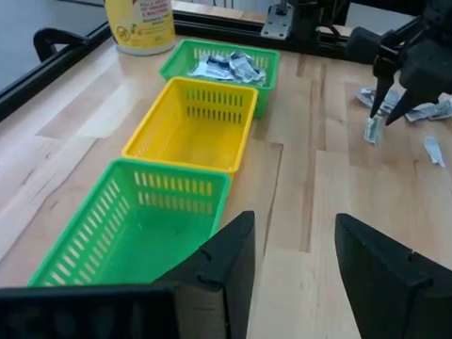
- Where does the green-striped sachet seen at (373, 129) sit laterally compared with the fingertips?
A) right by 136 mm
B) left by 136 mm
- A) right by 136 mm
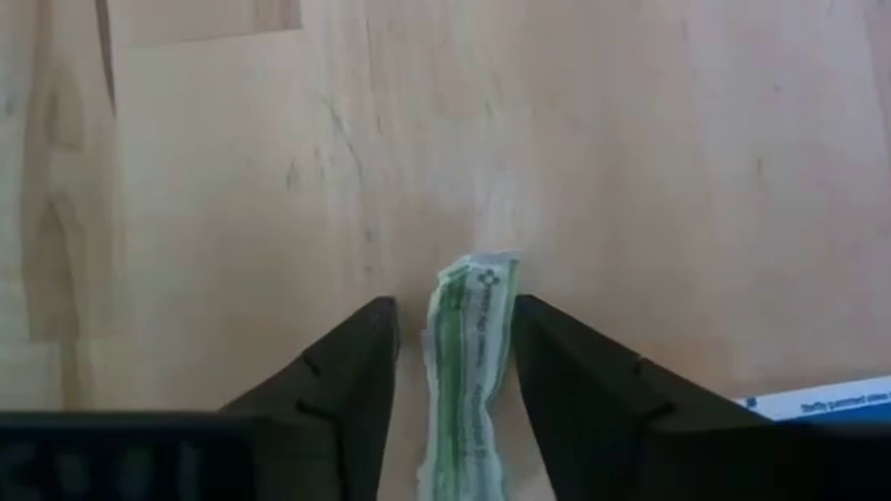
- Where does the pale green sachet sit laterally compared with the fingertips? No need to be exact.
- Right by 4 mm.
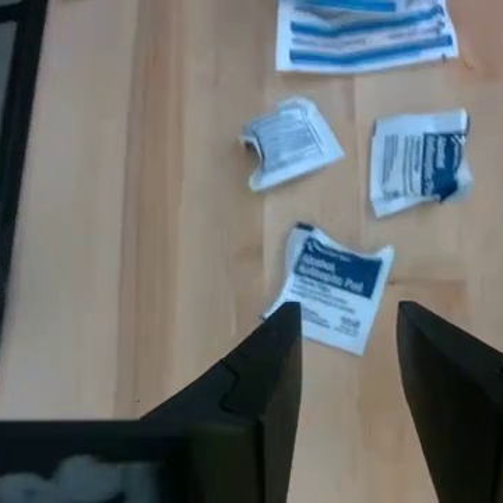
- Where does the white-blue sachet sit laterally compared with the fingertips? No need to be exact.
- Left by 6 mm.
